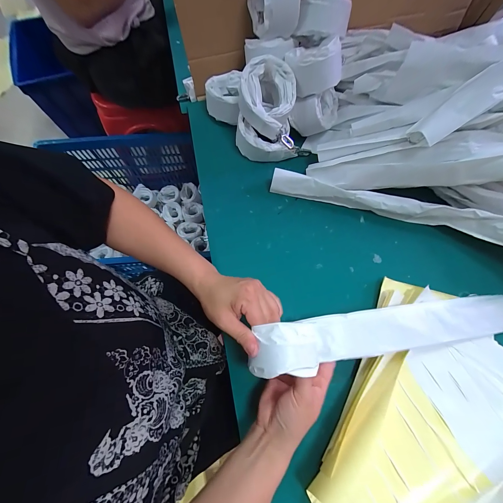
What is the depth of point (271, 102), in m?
0.357
